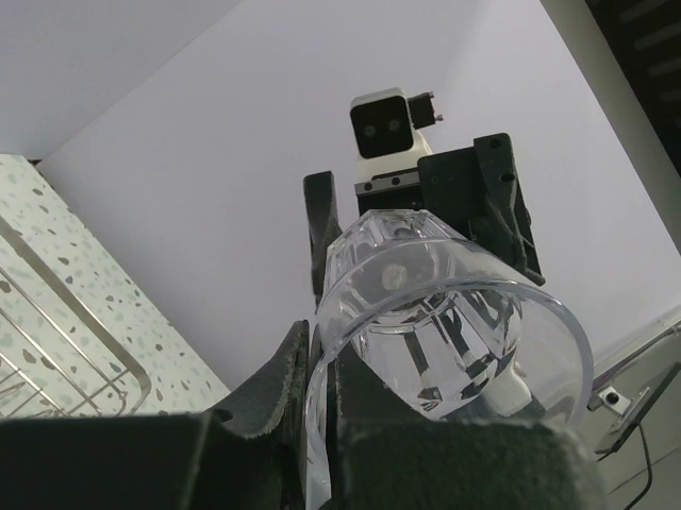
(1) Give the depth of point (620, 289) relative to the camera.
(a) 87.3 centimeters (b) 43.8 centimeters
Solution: (a) 87.3 centimeters
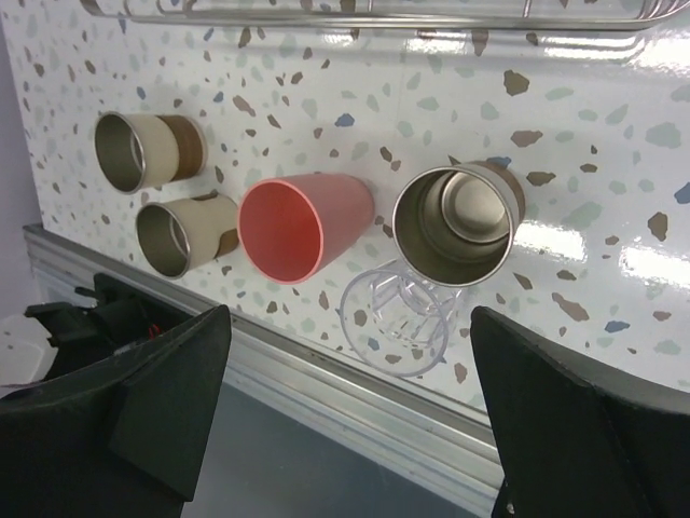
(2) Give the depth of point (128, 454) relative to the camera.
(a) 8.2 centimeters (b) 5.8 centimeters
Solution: (a) 8.2 centimeters
